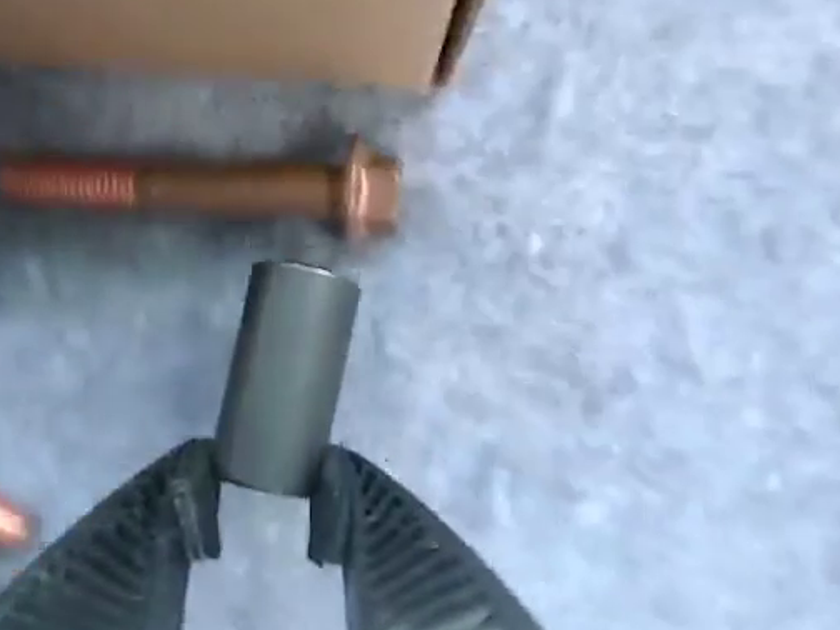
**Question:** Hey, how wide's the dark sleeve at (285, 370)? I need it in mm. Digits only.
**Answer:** 17

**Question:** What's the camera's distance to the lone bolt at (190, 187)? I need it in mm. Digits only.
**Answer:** 136

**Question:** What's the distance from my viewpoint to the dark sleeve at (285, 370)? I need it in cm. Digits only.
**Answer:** 12

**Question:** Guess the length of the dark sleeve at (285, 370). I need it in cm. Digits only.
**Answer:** 4

